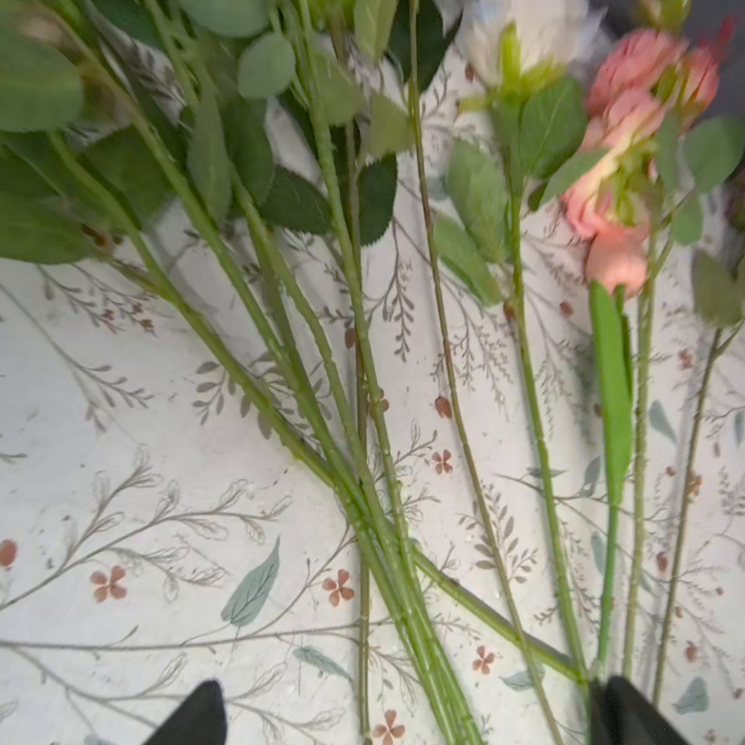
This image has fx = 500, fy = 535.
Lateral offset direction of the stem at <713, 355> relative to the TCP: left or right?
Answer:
Right.
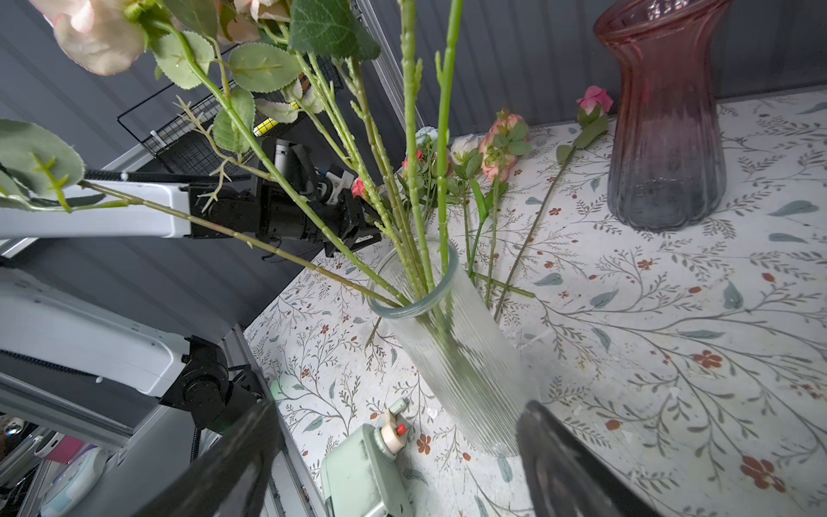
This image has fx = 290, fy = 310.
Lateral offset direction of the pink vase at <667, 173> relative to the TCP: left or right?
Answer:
Right.
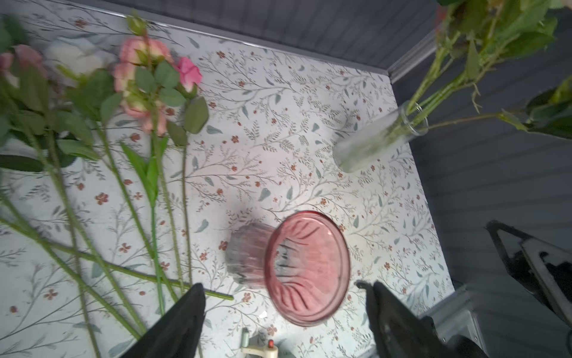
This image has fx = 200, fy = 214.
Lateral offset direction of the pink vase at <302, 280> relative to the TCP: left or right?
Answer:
Right.
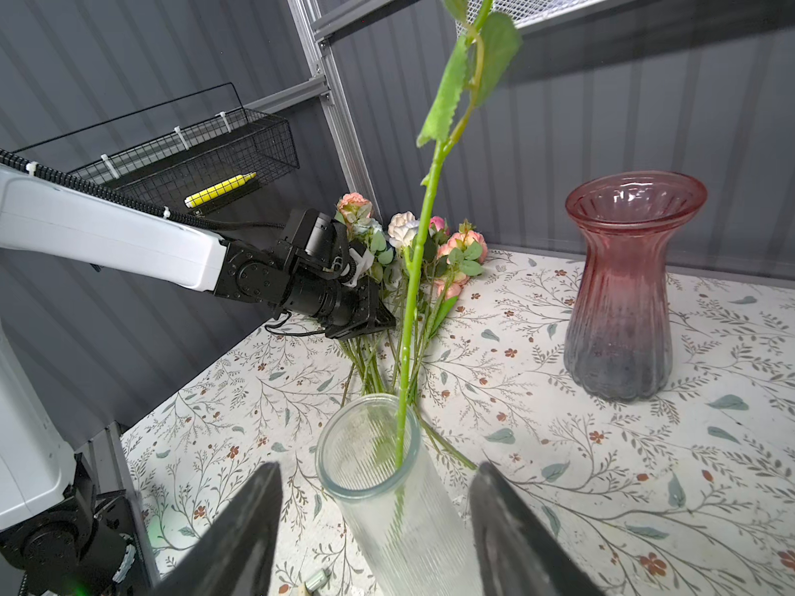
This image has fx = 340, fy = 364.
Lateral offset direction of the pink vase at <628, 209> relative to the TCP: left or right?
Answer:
Right.
